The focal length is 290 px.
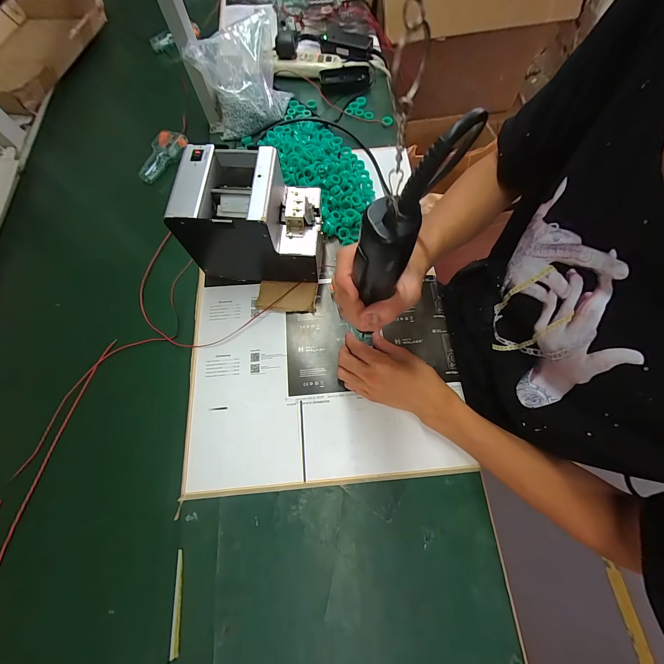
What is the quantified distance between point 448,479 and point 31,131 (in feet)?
3.46

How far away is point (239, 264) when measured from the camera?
0.43m

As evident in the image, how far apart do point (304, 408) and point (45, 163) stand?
85.6 cm

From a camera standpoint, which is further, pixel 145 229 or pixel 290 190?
pixel 145 229

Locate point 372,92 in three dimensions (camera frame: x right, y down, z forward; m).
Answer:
(0.090, -0.533, 0.646)

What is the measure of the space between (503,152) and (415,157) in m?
0.45

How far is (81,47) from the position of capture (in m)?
0.69

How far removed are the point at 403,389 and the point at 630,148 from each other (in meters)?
0.30

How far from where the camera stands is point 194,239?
37.9 cm

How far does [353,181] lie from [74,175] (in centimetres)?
73.1

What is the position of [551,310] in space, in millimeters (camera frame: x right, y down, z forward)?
(234, -23, 309)

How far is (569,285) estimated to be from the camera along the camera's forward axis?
0.950 feet

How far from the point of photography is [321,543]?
0.36 m

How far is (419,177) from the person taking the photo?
0.16m

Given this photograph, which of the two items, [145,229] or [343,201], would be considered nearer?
[343,201]

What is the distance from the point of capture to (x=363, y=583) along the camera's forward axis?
341 millimetres

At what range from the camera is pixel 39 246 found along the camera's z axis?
2.428 ft

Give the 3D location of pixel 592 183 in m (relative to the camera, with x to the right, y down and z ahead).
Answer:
(0.230, -0.131, 0.257)

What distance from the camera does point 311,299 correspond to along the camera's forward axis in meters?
0.47

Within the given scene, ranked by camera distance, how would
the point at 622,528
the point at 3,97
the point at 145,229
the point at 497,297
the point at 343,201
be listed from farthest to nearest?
the point at 145,229, the point at 3,97, the point at 343,201, the point at 497,297, the point at 622,528

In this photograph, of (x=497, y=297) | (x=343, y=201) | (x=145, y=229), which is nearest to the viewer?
(x=497, y=297)

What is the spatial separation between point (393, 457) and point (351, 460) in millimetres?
57

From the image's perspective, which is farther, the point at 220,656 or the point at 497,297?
the point at 497,297
